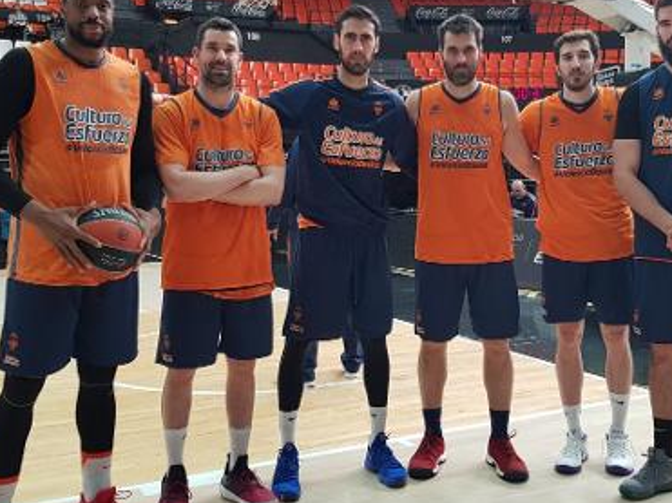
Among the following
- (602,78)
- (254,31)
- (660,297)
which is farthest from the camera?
(254,31)

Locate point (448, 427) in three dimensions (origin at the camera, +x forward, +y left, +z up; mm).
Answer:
(4552, -622, -976)

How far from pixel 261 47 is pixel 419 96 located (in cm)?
1769

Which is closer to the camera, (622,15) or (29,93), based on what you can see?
(29,93)

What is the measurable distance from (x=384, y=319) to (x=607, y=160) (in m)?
1.30

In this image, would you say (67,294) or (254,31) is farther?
(254,31)

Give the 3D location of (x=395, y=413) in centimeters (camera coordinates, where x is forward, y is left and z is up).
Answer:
(488, -35, -96)

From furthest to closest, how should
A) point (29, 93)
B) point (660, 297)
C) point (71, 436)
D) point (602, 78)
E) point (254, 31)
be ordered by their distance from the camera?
point (254, 31)
point (602, 78)
point (71, 436)
point (660, 297)
point (29, 93)

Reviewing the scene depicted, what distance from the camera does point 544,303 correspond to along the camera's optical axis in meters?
3.94

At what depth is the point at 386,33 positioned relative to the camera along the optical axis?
23309 mm

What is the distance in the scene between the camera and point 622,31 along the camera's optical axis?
9019 millimetres

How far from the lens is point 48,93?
287cm

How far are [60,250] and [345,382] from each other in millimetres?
3185

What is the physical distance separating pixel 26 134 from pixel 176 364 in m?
1.05

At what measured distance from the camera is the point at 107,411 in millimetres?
3212

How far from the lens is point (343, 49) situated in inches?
144

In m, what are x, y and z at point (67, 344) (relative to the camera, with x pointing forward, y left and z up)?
(2.96, 0.93, -0.32)

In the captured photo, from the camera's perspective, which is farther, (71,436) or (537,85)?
(537,85)

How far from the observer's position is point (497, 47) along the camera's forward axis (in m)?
23.1

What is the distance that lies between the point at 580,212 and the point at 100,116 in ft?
7.12

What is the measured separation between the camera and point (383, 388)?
384 cm

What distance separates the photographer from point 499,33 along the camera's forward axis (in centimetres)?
2344

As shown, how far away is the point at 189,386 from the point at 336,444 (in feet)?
3.85
